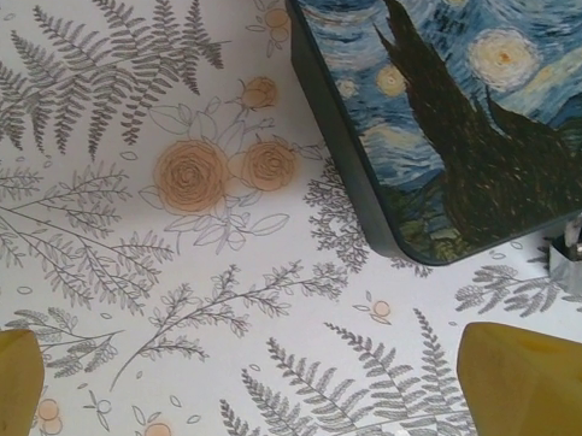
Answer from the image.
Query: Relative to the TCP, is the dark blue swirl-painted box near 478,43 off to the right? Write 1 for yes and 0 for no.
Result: 1
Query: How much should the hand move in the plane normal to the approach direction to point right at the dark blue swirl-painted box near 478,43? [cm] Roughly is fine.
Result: right by 8 cm, up by 4 cm
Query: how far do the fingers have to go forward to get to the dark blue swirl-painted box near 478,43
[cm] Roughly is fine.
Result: 10 cm
